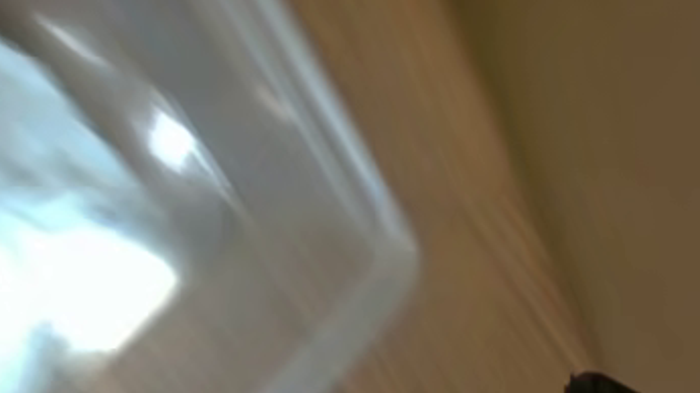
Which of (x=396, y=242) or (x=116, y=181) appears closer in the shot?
(x=116, y=181)

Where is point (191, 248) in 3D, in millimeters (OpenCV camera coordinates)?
(-72, 24, 294)

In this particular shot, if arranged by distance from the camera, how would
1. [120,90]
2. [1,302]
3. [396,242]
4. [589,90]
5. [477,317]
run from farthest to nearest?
[477,317] > [396,242] > [589,90] > [120,90] > [1,302]

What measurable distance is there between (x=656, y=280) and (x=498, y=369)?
10.3 cm

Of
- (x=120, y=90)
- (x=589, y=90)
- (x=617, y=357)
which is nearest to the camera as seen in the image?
(x=120, y=90)

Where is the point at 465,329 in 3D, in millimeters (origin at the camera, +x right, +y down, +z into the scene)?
(66, 77, 405)

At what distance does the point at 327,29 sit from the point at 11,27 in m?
0.151

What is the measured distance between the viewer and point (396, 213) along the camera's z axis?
0.365 m

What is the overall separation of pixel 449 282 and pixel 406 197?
0.060 metres

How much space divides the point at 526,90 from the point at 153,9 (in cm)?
20.5

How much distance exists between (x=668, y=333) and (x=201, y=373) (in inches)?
10.71

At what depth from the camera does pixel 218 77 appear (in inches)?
11.54

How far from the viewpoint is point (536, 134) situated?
0.386 metres

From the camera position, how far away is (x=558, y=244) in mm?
430

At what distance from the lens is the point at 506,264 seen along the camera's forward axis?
420 mm

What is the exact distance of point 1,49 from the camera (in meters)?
0.236

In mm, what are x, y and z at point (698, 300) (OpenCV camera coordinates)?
(181, 54, 380)

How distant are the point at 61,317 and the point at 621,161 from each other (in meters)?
0.280

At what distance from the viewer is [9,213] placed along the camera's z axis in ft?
0.801

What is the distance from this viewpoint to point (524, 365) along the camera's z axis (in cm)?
43.9

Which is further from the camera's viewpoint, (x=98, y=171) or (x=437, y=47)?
(x=437, y=47)

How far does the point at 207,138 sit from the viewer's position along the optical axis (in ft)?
0.961

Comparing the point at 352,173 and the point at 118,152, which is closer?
the point at 118,152
